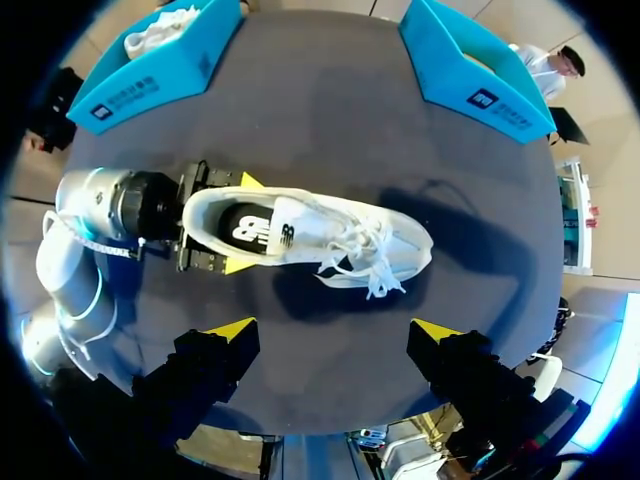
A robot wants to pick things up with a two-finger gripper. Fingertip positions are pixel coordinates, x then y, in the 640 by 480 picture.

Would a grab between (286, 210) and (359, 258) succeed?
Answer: No

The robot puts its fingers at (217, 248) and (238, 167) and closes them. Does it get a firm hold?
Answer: No

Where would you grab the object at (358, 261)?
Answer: [[296, 270], [312, 190]]

